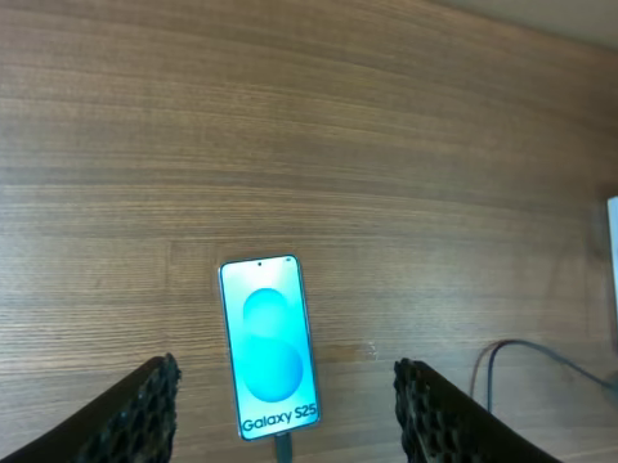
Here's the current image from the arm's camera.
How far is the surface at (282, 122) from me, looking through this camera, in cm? 38.5 centimetres
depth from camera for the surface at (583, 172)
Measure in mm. 527 millimetres
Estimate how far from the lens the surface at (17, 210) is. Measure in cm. 29.8 centimetres
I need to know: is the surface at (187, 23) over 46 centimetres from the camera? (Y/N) N
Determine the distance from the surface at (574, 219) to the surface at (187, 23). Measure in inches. 19.0 inches
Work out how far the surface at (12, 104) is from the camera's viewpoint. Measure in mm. 305 millimetres
